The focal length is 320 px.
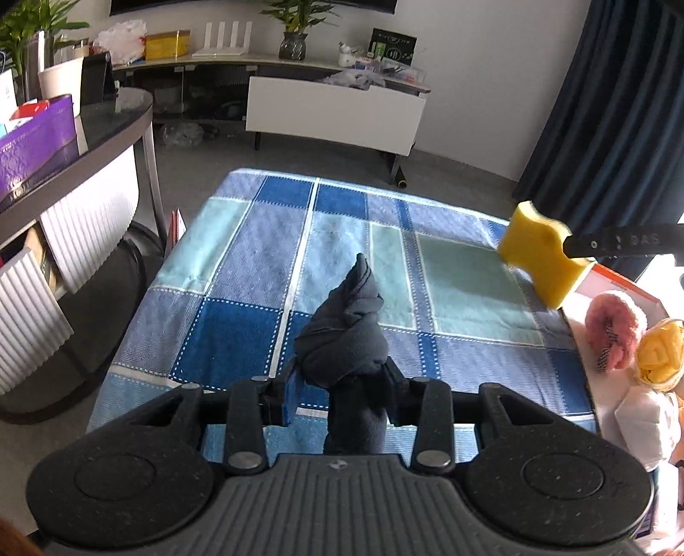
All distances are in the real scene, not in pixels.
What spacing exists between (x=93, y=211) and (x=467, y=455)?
523 millimetres

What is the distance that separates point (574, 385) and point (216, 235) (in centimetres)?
34.7

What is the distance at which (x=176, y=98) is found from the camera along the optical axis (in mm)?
1042

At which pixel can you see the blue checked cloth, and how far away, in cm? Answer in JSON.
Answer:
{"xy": [240, 274], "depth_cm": 23.9}

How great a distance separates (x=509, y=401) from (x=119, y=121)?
0.514m

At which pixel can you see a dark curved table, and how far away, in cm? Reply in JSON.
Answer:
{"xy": [86, 146], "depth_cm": 26.0}

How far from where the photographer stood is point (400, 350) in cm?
21.8

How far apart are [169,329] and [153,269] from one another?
65.1 centimetres

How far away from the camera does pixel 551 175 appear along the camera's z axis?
45.89 inches

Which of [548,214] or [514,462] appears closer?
[514,462]

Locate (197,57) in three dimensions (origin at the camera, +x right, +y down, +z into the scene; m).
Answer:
(-0.589, -0.968, 0.955)

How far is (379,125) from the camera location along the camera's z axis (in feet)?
3.258

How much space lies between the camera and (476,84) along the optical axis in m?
1.193

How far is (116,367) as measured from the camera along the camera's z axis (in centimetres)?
16.2

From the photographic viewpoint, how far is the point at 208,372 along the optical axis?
177 millimetres

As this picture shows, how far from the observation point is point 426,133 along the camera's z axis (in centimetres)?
142.7

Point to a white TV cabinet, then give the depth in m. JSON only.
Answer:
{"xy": [334, 116], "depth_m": 0.973}

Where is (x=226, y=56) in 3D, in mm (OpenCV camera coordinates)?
(-455, -944, 963)

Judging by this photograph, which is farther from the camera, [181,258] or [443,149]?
[443,149]

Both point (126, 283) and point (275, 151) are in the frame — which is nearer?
point (126, 283)

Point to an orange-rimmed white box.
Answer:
(616, 287)

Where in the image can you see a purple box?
(34, 141)
